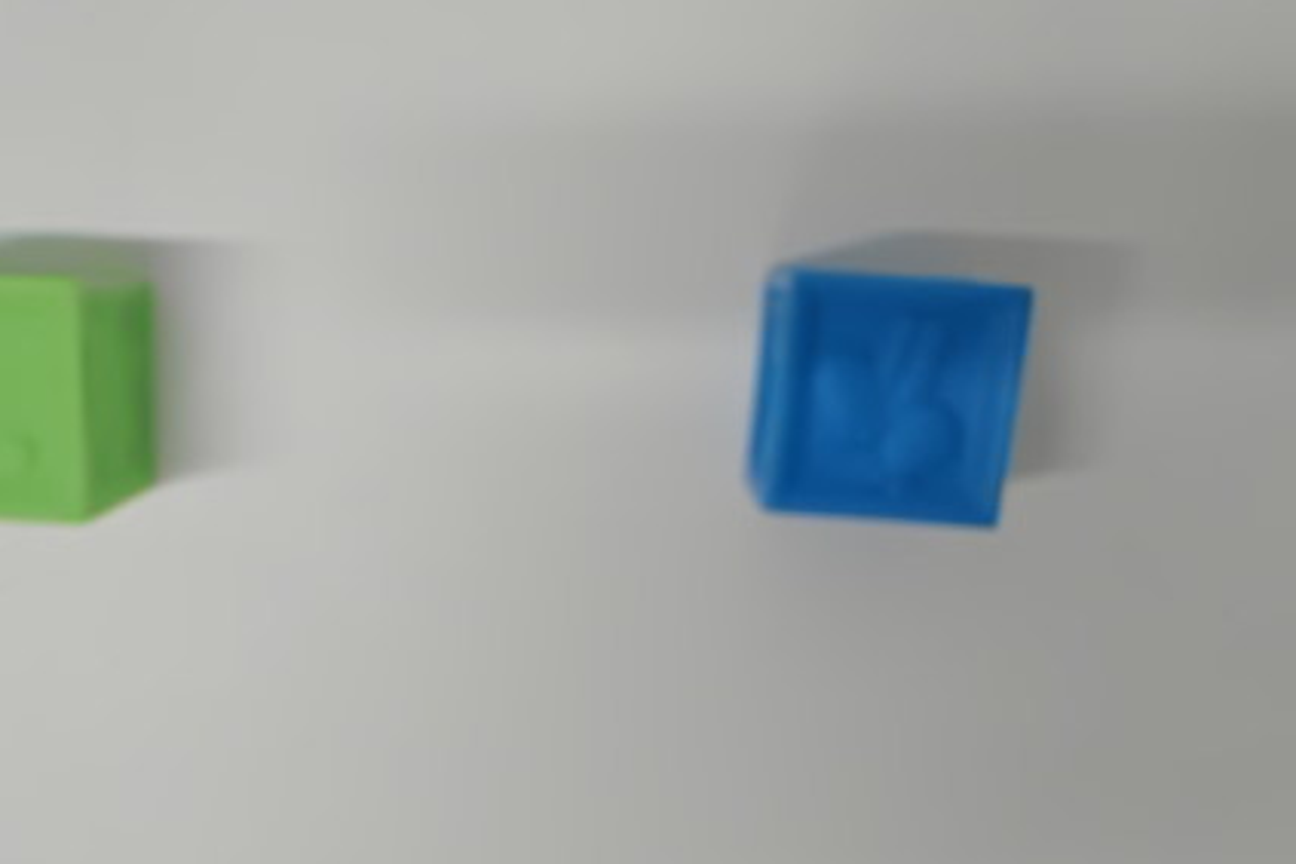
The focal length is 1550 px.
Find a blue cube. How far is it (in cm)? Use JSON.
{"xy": [886, 393], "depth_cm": 35.2}
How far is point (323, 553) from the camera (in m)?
0.406
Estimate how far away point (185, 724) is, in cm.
41.6
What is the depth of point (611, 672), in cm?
41.3
